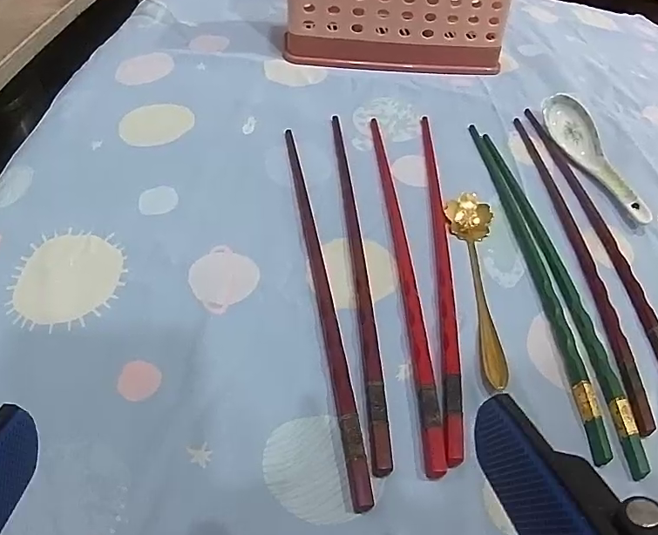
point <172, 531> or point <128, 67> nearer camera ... Point <172, 531>
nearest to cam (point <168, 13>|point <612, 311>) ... Point <612, 311>
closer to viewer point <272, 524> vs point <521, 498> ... Point <521, 498>
